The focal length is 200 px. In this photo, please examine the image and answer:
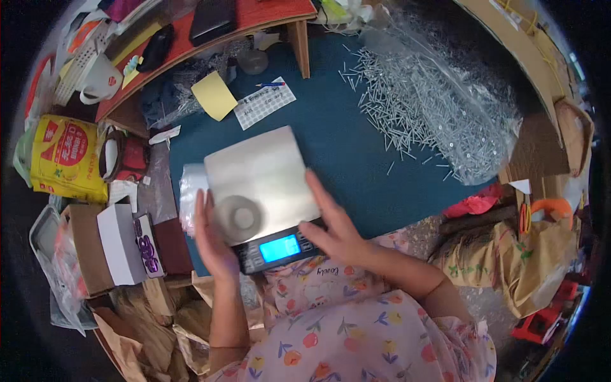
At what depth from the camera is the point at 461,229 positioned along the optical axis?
0.67 m

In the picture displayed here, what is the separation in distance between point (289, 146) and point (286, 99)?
0.14 meters

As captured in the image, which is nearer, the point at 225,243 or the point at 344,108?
the point at 225,243

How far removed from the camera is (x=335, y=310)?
239 millimetres

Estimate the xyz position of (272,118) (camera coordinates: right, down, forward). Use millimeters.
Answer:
(-68, -147, 380)

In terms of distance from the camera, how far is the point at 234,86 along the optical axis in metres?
0.39

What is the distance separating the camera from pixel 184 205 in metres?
0.37

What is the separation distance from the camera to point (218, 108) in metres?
0.36

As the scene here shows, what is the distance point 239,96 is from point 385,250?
0.42 meters

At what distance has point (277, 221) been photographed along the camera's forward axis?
0.30 meters

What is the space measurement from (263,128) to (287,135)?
0.10 meters

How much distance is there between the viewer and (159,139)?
0.38 meters

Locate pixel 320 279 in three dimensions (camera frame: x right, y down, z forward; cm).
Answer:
(2.7, 16.7, 33.8)

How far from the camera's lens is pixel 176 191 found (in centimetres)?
37.8

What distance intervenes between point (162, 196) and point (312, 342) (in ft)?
1.42

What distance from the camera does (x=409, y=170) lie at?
1.149 feet

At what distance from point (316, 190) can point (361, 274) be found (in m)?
0.19

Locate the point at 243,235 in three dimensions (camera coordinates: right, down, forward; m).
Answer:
(-0.100, 0.074, 0.296)

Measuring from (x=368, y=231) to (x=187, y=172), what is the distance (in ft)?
1.32
